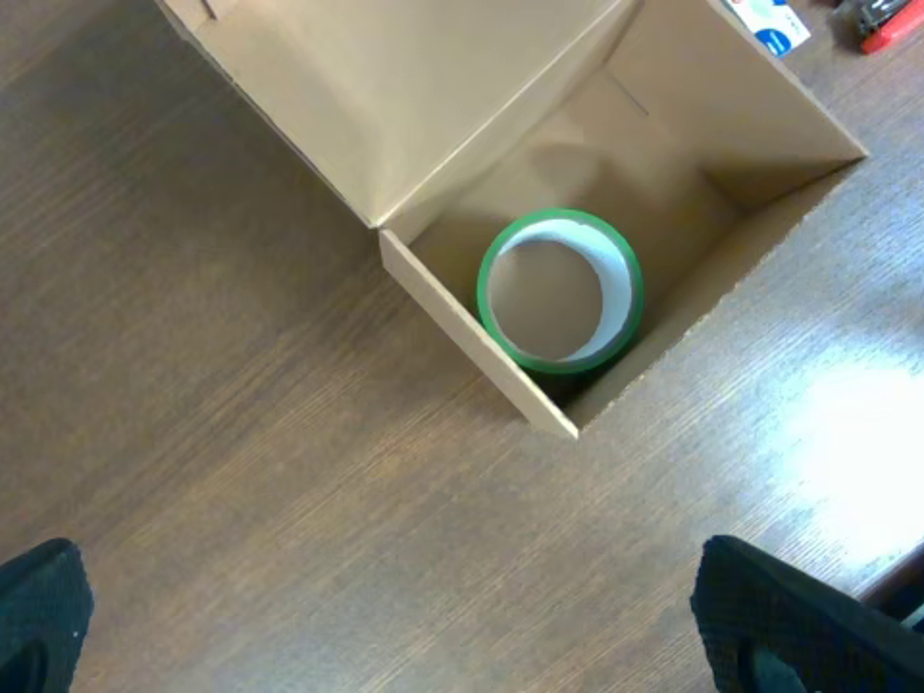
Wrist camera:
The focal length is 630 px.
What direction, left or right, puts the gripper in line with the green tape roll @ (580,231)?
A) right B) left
A
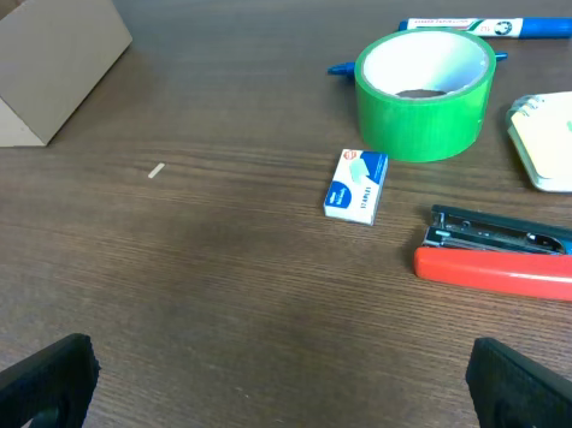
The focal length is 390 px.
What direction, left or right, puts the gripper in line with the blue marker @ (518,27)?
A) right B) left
A
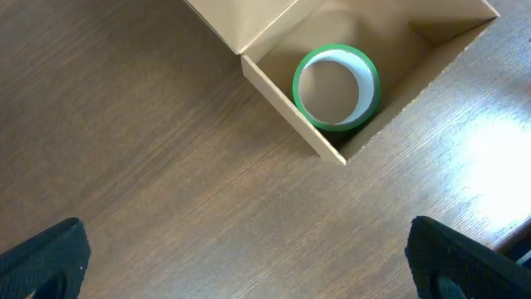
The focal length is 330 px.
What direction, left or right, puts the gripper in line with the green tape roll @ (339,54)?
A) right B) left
A
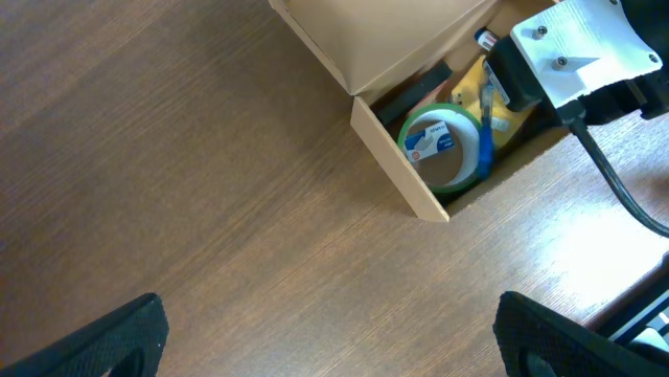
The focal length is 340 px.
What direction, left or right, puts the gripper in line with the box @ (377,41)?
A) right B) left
A
